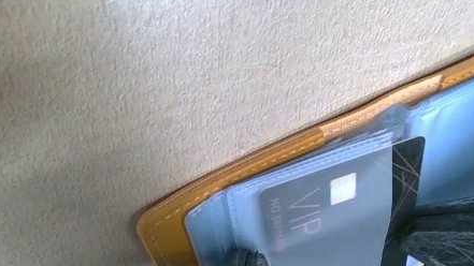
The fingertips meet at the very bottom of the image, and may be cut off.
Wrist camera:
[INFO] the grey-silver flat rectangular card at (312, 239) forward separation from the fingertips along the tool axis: 0.7 cm
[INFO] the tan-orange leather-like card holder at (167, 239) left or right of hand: left
